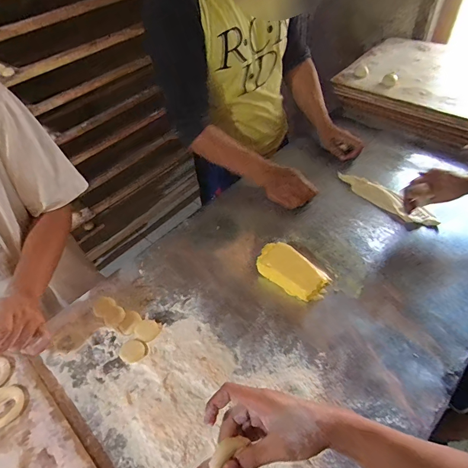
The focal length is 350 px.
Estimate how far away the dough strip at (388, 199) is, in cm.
84.7
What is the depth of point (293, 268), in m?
0.69
